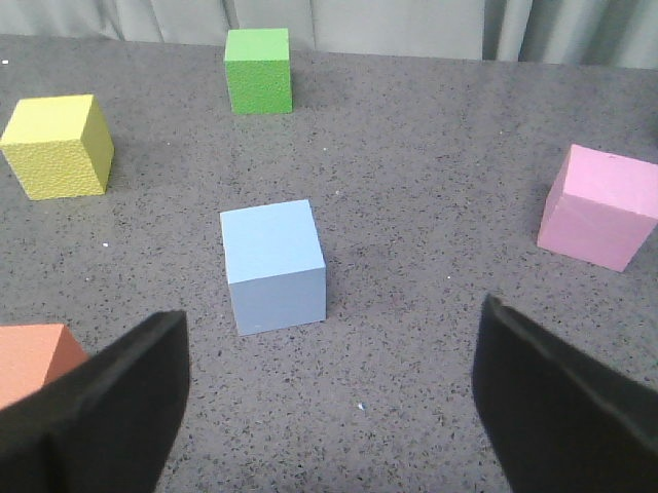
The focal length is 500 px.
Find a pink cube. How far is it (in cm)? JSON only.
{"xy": [599, 218], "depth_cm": 35.5}
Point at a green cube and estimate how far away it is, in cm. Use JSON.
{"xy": [257, 57], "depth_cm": 47.6}
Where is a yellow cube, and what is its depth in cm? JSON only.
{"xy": [56, 144], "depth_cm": 39.1}
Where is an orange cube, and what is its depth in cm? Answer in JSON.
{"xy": [37, 353], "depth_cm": 26.4}
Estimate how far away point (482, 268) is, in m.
0.384
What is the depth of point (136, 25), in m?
0.610
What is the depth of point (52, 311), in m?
0.355
